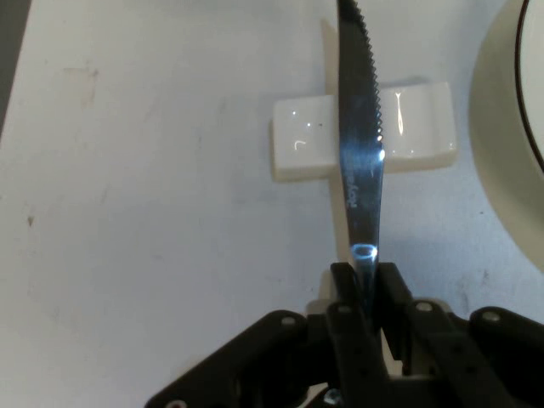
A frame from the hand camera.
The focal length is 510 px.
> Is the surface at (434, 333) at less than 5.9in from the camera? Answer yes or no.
yes
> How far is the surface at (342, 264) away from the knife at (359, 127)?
1.9in
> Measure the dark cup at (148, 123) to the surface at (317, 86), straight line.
I can't see the dark cup here.
